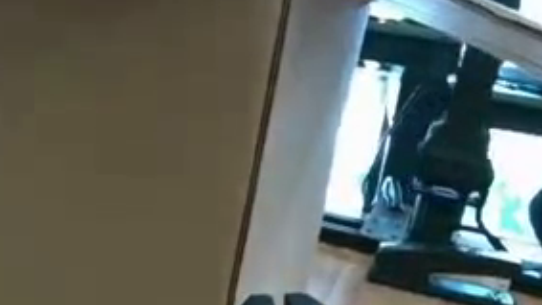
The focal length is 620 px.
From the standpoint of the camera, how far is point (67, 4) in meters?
0.17

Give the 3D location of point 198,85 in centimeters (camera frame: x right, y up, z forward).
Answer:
(-2.0, 1.8, 16.7)

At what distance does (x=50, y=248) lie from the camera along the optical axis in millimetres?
185

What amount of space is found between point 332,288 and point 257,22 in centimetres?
45.8

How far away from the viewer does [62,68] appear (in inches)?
6.80

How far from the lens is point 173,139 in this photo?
17.1cm

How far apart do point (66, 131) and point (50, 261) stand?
0.138 ft

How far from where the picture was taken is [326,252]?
0.68 metres

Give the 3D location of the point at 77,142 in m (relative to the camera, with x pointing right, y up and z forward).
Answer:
(-0.056, 0.003, 0.177)

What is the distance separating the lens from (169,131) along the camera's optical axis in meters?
0.17

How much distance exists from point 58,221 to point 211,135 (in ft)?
0.18

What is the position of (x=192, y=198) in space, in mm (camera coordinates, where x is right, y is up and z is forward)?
(-22, -13, 174)

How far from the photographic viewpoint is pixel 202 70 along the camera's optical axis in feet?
0.54

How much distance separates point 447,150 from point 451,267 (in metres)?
0.12

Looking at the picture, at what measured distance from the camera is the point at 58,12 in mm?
170

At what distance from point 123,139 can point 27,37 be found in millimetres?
39

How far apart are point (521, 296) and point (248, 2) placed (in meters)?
0.58

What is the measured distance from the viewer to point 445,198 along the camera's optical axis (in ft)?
2.29
